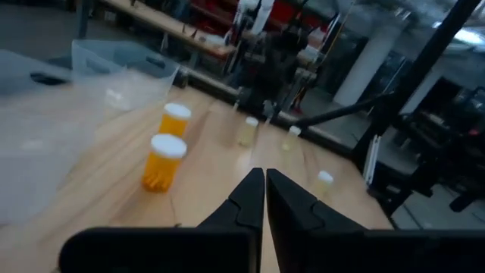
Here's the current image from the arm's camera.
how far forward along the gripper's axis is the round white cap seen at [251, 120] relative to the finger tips 41.3 cm
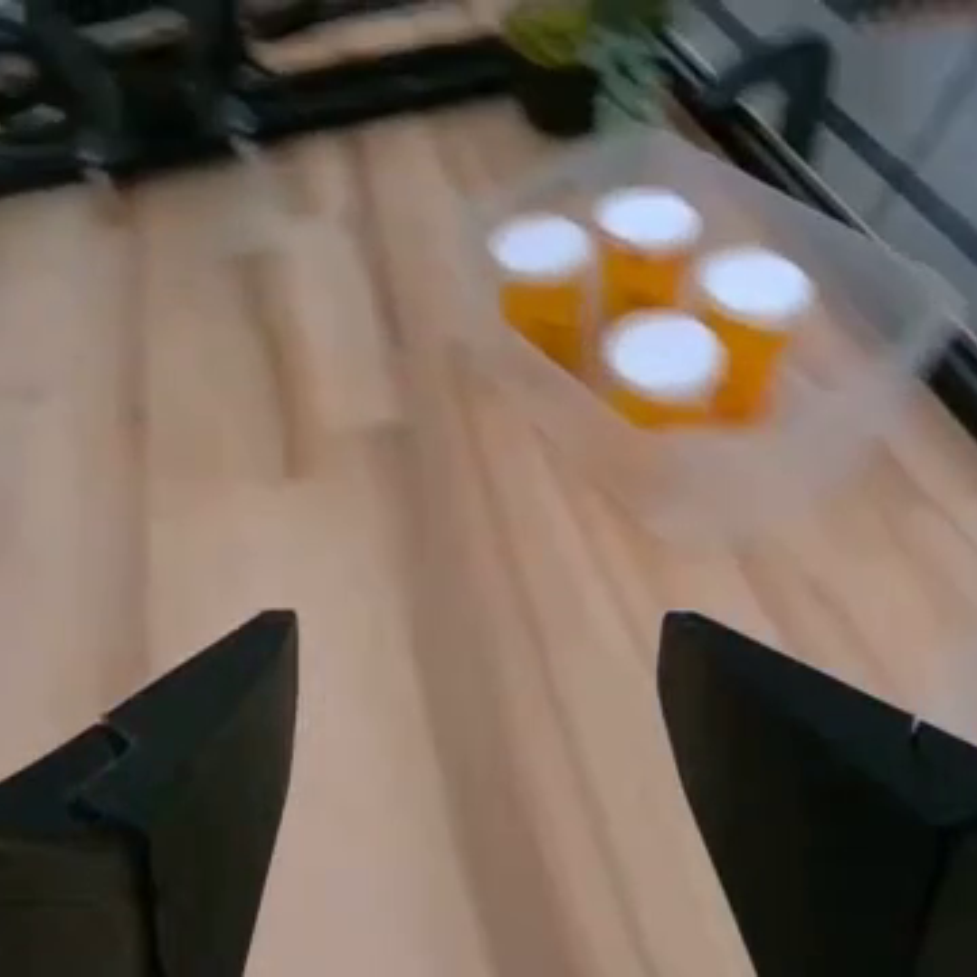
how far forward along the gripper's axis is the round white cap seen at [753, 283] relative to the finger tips 28.3 cm
